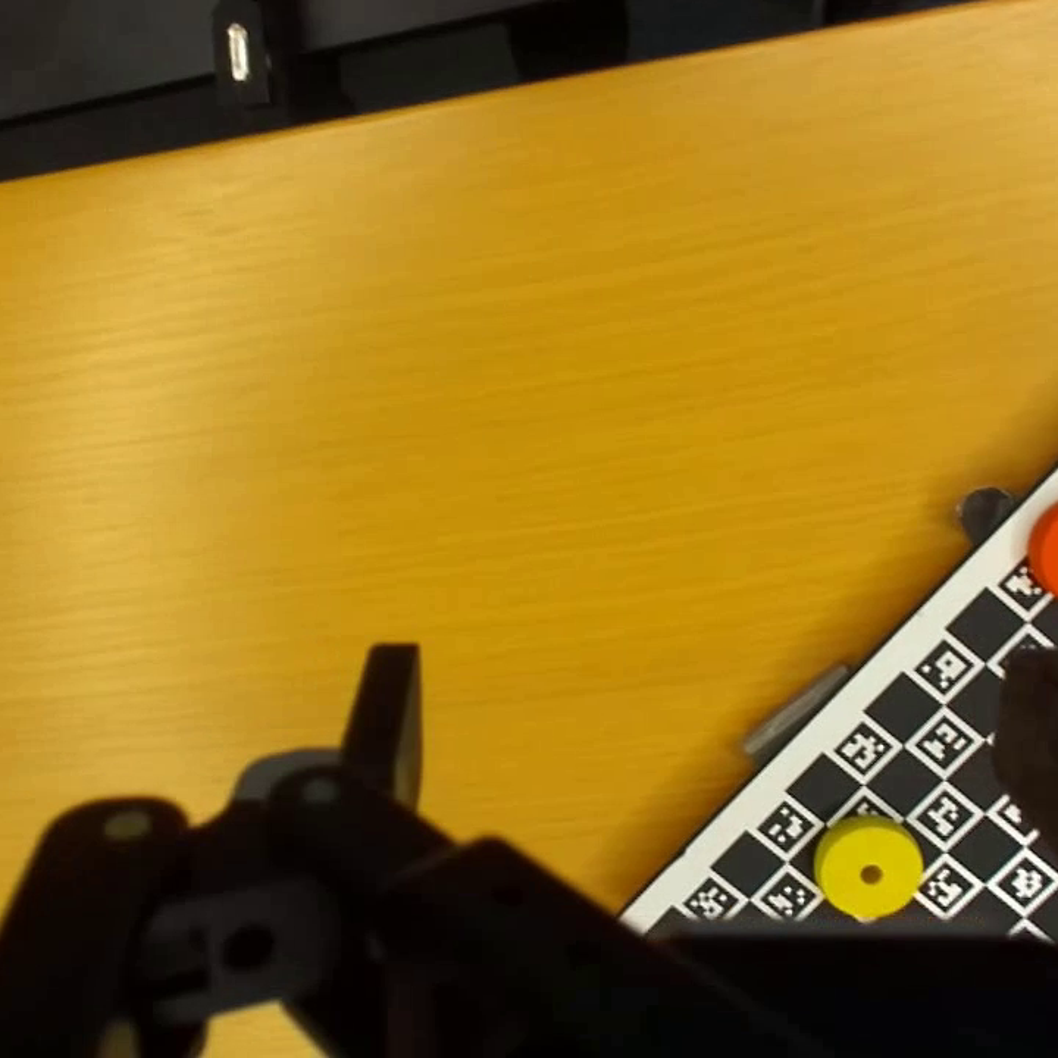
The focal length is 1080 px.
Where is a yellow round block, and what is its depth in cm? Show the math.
Position in the image: (867, 861)
Edge pixels: (819, 883), (919, 850)
Size in pixels = √((919 − 819)² + (883 − 850)²) = 105 px
True size ≈ 3.7 cm
Depth = focal length × true size ÷ size in pixels = 1080 × 3.7 ÷ 105 = 38.1 cm
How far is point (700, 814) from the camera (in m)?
0.41
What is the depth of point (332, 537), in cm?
41.1
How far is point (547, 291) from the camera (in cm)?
38.8
